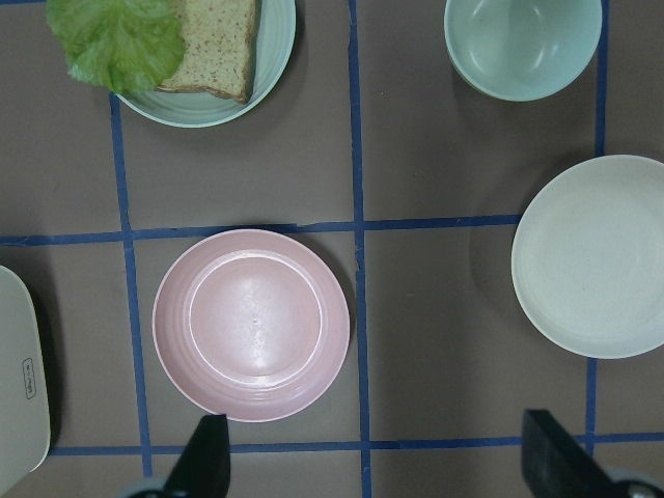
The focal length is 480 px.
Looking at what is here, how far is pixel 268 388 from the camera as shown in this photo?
51.8 cm

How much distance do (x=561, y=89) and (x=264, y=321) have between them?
38.3 centimetres

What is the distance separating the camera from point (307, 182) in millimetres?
492

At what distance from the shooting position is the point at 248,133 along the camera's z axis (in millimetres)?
486

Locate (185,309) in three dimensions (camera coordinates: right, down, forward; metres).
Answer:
(-0.160, 0.065, 0.509)

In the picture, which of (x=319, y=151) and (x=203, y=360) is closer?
(x=319, y=151)

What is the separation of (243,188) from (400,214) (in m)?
0.164

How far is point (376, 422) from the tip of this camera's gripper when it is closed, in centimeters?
38.6

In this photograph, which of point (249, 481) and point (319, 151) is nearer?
point (319, 151)

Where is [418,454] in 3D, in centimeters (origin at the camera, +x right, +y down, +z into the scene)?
(9.0, 22.7, 52.5)

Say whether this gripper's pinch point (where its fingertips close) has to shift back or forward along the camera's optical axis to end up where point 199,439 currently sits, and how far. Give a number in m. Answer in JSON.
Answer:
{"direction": "back", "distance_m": 0.030}

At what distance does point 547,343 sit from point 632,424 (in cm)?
13.2

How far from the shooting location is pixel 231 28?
443mm

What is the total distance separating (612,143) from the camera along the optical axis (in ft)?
1.571

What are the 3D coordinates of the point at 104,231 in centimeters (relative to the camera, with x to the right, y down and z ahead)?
(-24.4, -1.7, 50.3)

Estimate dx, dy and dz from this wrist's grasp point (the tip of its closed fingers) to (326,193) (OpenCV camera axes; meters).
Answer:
(-0.022, -0.115, 0.332)

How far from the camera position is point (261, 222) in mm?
498

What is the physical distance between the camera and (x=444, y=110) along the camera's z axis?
0.479m

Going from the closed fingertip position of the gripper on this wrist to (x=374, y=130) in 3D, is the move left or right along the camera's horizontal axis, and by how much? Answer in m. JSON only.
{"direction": "right", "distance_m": 0.026}

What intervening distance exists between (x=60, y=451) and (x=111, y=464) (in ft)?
0.193

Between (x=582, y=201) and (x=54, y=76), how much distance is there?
54.7cm

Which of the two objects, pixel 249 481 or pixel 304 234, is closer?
pixel 304 234

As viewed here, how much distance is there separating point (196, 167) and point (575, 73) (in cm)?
36.9

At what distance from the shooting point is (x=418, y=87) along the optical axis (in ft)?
1.564

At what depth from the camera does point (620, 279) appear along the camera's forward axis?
0.489m
